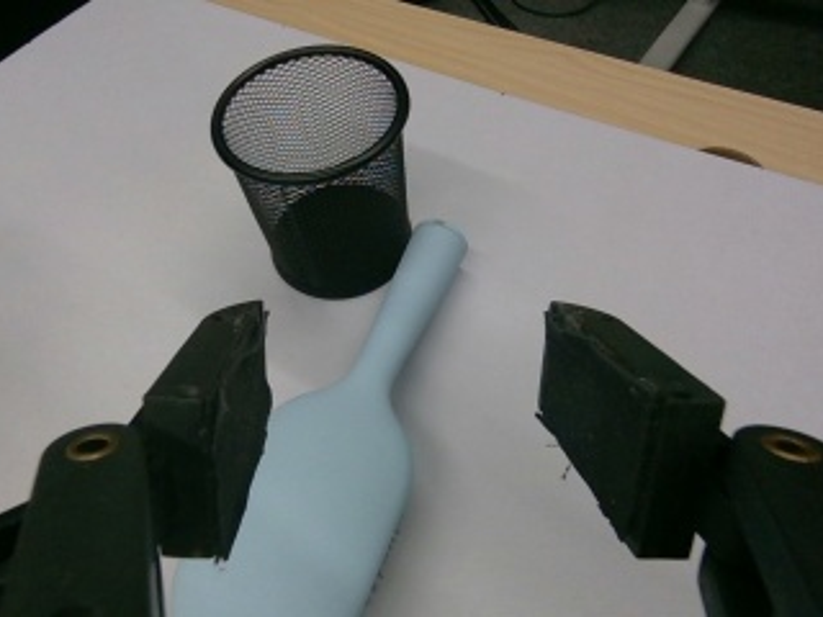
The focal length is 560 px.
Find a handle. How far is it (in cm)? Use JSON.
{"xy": [425, 273], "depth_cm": 28.4}
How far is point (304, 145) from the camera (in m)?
0.313
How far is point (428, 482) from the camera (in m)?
0.252
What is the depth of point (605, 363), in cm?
7.8
